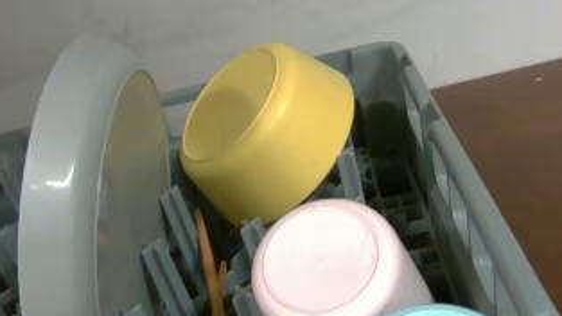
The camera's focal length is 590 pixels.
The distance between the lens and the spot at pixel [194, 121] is 14 in.
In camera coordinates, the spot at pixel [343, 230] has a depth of 9 in.
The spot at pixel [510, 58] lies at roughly 24 in from the camera.
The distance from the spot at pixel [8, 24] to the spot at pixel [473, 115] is 18 in.
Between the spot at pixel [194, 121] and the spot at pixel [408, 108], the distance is 6 in.
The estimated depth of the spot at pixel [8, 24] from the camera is 23 in.
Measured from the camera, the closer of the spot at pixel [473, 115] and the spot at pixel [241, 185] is the spot at pixel [241, 185].
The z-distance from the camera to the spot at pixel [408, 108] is 16 in.
